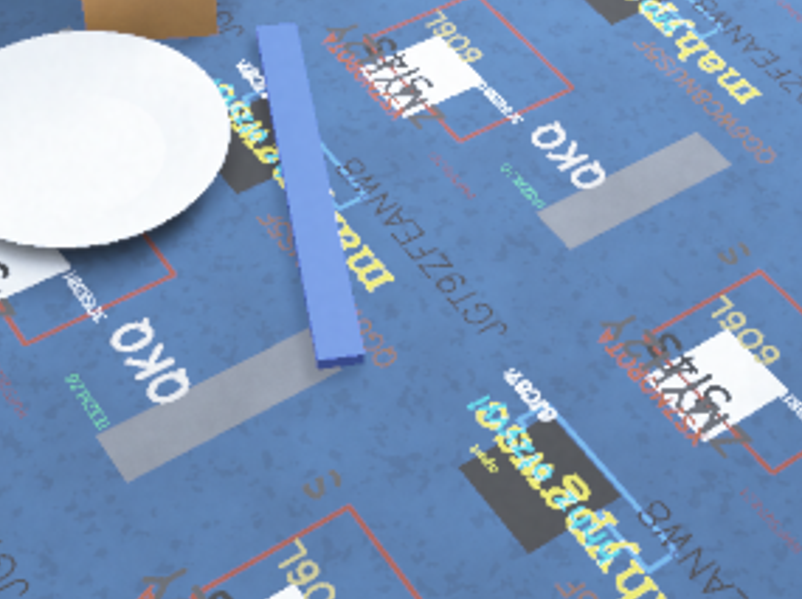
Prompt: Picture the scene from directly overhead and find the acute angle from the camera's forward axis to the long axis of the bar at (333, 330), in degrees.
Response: 13 deg

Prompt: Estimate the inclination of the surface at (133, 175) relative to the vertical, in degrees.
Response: 89 deg

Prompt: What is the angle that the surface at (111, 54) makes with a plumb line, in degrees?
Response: 64 deg

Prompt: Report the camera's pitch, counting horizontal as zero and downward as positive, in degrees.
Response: 52 deg

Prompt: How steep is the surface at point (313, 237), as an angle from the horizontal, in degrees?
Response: 1 deg

